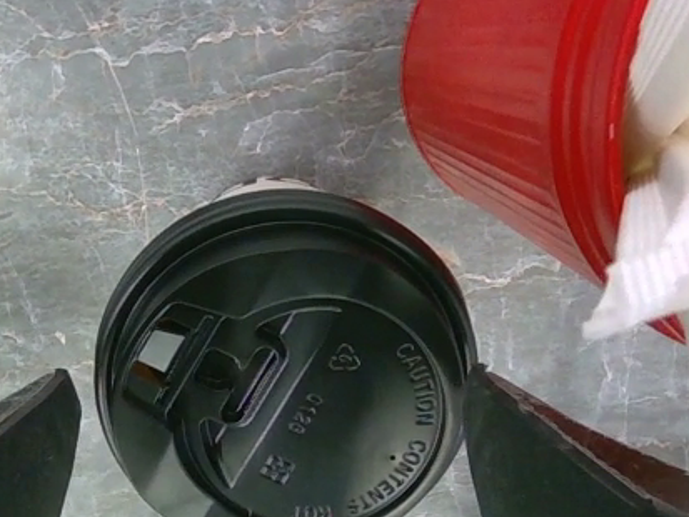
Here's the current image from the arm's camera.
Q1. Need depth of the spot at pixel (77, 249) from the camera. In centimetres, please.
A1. 26.0

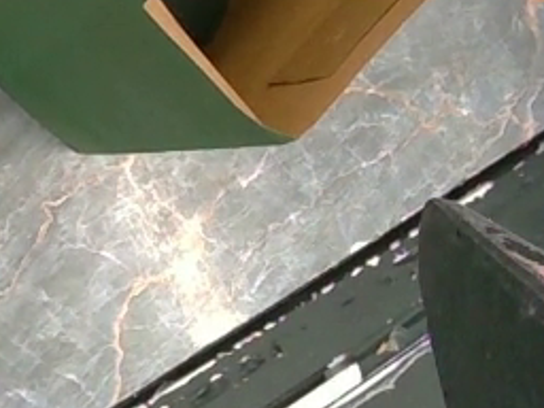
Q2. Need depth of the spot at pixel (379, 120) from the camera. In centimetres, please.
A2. 55.4

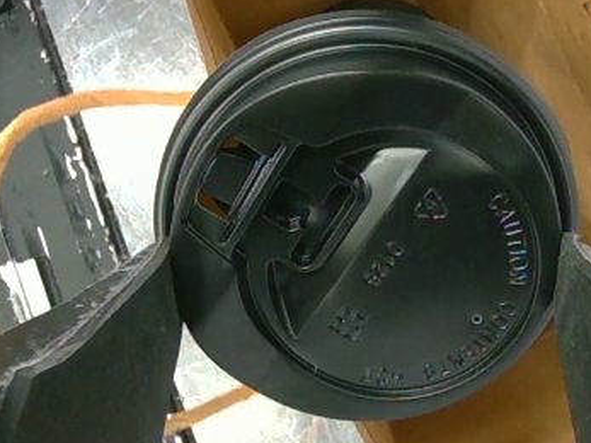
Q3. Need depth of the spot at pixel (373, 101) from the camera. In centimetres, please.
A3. 13.1

